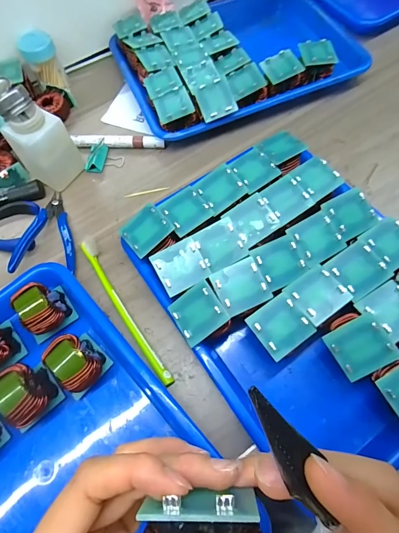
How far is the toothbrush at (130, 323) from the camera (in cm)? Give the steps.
Edges: (84, 240), (169, 386)
Real size across the view ≈ 17.9 cm
Size in pixels = √((169 − 84)² + (386 − 240)²) = 169 px
Focal length ≈ 320 px
Distance from the camera = focal length × real size / size in pixels = 320 × 17.9 / 169 = 33.9 cm
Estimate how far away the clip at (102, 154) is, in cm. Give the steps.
Edges: (87, 159), (124, 159)
Real size across the view ≈ 4.9 cm
Size in pixels = 124 − 87 = 37 px
Distance from the camera = focal length × real size / size in pixels = 320 × 4.9 / 37 = 42.4 cm
